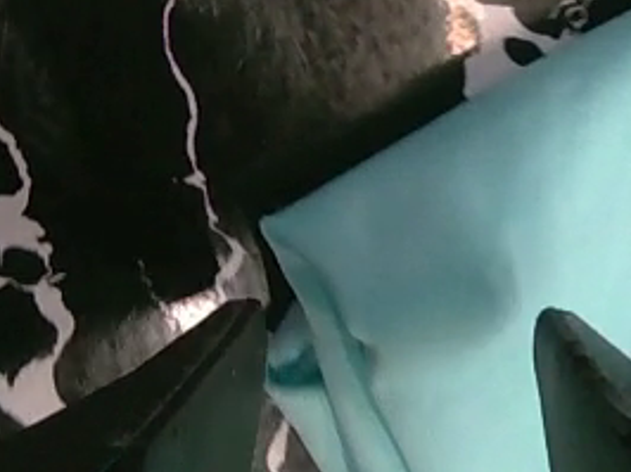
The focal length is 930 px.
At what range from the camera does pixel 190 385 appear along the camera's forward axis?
0.106 meters

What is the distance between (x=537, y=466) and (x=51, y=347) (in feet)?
0.300

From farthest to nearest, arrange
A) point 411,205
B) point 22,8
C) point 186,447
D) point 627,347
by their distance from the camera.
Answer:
point 627,347 → point 411,205 → point 22,8 → point 186,447

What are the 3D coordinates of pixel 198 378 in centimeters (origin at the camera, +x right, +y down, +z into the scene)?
(-1.3, 1.6, 10.9)

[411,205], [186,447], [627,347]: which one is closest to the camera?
[186,447]

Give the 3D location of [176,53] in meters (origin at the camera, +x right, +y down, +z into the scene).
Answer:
(-0.021, -0.028, 0.143)

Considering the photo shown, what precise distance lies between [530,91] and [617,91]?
0.016 meters

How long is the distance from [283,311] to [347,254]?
22 millimetres

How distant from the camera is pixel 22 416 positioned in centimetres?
15.6

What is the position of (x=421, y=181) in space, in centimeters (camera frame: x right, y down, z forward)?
(1.8, -0.9, 15.4)

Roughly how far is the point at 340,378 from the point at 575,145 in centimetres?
5.7

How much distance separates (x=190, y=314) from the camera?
0.529ft

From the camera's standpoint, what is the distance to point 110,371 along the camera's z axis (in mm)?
159

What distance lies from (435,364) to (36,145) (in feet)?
0.238

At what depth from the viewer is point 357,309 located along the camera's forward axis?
153mm

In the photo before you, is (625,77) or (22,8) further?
(625,77)

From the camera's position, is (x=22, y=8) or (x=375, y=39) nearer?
(x=22, y=8)

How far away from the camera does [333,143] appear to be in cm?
16.0

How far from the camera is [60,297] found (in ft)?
0.495

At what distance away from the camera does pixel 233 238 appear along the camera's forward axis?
0.159m

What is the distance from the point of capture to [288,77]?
0.152 meters

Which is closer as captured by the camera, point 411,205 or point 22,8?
point 22,8
